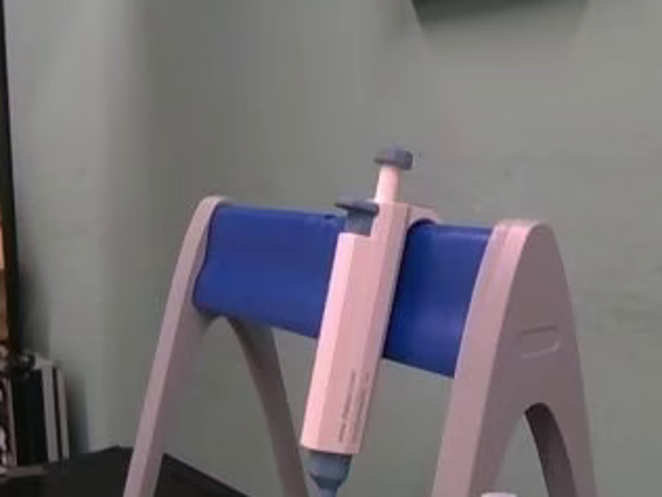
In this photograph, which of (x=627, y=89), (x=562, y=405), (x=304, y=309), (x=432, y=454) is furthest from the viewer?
(x=432, y=454)

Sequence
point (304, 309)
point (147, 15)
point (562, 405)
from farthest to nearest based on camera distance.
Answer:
point (147, 15) > point (304, 309) > point (562, 405)

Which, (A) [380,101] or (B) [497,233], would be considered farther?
(A) [380,101]

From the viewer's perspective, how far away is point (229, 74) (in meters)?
1.208

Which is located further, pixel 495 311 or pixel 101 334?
pixel 101 334

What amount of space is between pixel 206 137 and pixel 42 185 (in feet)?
2.068

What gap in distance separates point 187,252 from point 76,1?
45.86 inches

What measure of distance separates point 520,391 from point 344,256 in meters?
0.102

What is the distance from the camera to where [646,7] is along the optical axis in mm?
698

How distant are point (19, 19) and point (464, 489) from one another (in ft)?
5.565

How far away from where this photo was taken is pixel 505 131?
82.9cm

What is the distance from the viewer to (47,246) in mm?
1782

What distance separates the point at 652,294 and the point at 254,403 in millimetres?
679

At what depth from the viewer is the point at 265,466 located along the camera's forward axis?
1224 millimetres

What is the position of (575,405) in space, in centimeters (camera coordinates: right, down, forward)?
(11.2, 7.2, 36.7)

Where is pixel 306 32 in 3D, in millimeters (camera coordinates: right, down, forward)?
(-28, -272, 1068)

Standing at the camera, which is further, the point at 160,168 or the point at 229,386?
the point at 160,168

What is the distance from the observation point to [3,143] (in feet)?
3.767

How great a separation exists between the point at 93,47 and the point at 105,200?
0.887ft

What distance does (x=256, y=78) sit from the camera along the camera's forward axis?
1.159 metres

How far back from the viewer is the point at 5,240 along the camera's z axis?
3.832ft

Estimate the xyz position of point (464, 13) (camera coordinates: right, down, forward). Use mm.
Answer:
(140, -245, 861)

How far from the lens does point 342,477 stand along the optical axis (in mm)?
385
